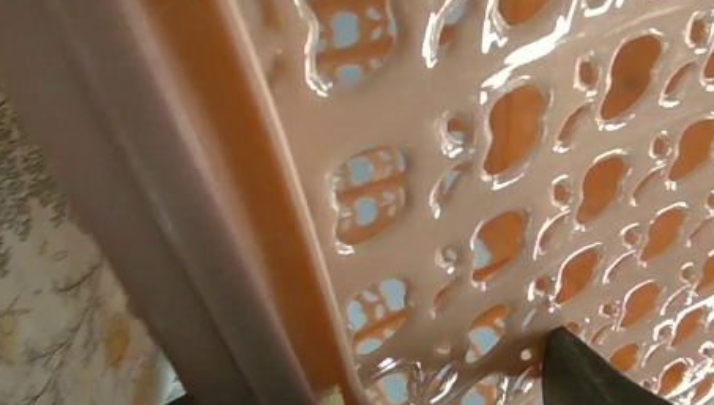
In camera coordinates, the spot at pixel [300, 51] has a depth of 0.070 m.
The camera depth at the spot at pixel [319, 126] is 0.076 m.
The image puts the spot at pixel [397, 319] at a depth of 0.099 m.
Relative to the camera, the spot at pixel [554, 0] sits at a depth of 0.083 m.
Along the camera's viewing axis, the spot at pixel [51, 308] is 0.239 m out.
In camera coordinates, the spot at pixel [48, 226] has a depth of 0.238 m.
